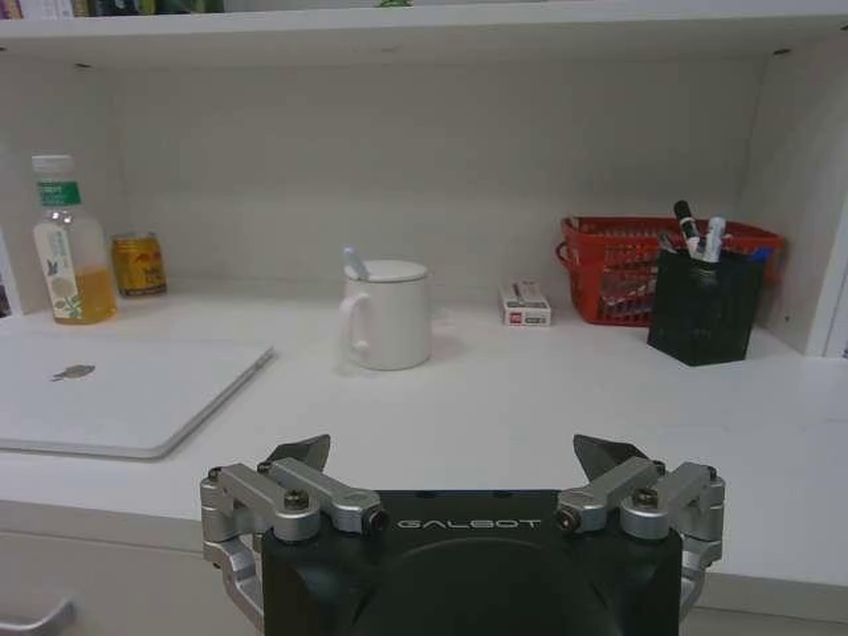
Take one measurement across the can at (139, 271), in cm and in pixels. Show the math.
Real span ≈ 8.8 cm
Opposite edges: (133, 233), (143, 295)
Apparent span = √((143 - 133)² + (295 - 233)²) = 63 px
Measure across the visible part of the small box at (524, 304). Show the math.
Real span ≈ 6.0 cm
Opposite edges: (501, 304), (549, 304)
Apparent span = 549 - 501 = 48 px
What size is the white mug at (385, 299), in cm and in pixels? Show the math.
Real span ≈ 11.1 cm
Opposite edges: (385, 260), (385, 370)
Apparent span = 370 - 260 = 110 px
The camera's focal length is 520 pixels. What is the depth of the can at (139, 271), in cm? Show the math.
Distance = focal length × real span / apparent span = 520 × 8.8 / 63 = 72.6 cm
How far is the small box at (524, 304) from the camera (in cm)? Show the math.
Distance = focal length × real span / apparent span = 520 × 6.0 / 48 = 65.0 cm
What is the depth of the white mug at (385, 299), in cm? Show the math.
Distance = focal length × real span / apparent span = 520 × 11.1 / 110 = 52.5 cm
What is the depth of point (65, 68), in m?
0.723
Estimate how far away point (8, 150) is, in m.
0.650
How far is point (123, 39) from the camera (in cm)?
56.8
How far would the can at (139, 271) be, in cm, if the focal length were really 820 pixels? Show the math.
Distance = focal length × real span / apparent span = 820 × 8.8 / 63 = 114.5 cm
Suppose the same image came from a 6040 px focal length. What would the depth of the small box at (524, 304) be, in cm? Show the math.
Distance = focal length × real span / apparent span = 6040 × 6.0 / 48 = 755.0 cm
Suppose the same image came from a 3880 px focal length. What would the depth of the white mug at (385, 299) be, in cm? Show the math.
Distance = focal length × real span / apparent span = 3880 × 11.1 / 110 = 391.5 cm
